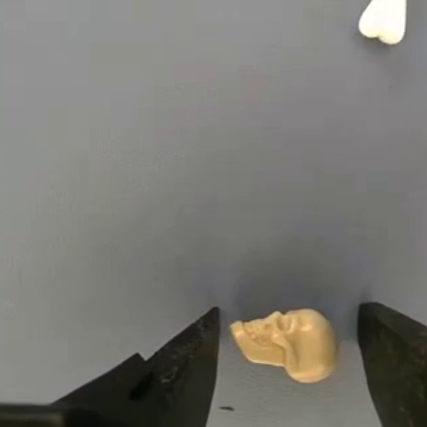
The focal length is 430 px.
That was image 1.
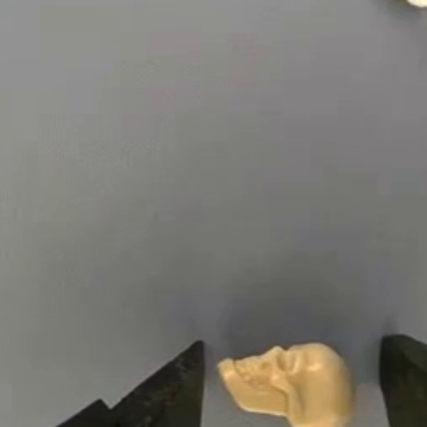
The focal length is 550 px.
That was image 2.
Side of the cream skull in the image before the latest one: right.
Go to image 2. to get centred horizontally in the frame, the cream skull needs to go left.
